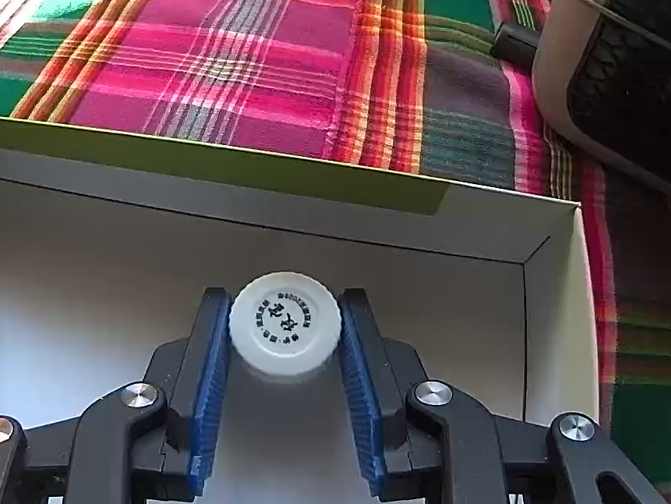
> Is the white cap's width under 60 mm? (yes/no)
Yes
> How much distance separates the camera from the white cap?
~109 mm
